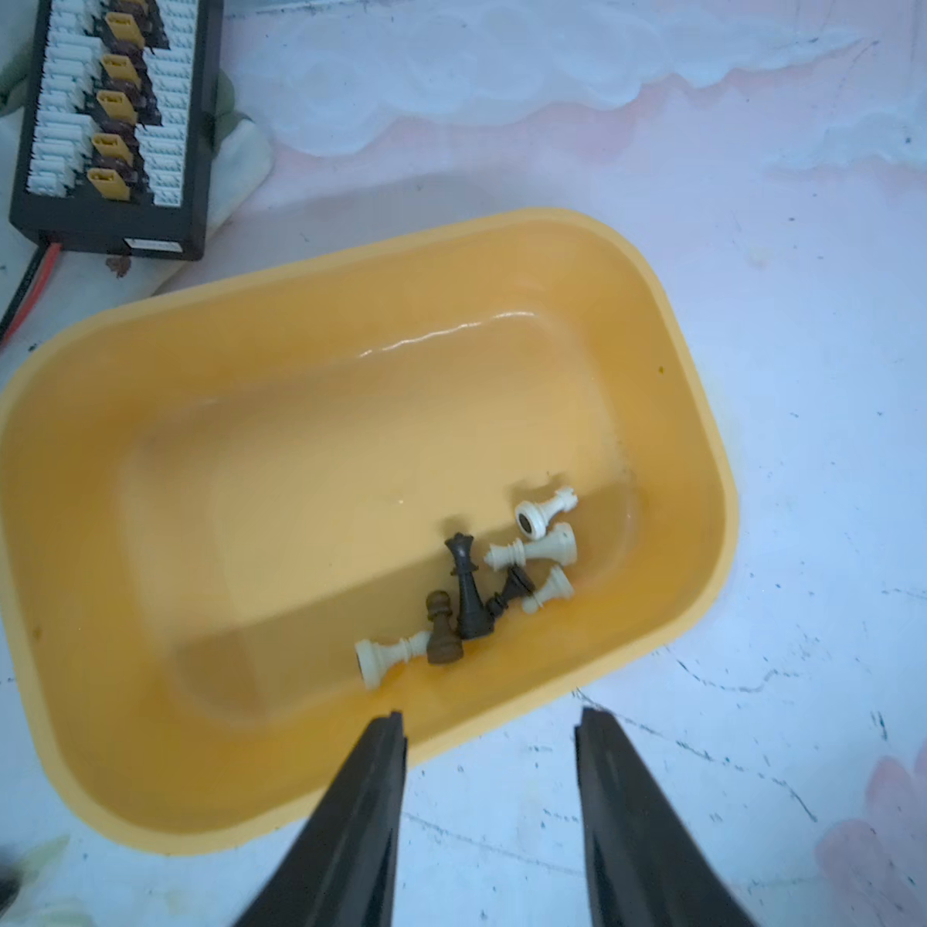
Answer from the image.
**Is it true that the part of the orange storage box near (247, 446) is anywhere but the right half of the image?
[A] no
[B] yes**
[B]

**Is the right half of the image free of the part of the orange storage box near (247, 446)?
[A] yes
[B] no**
[A]

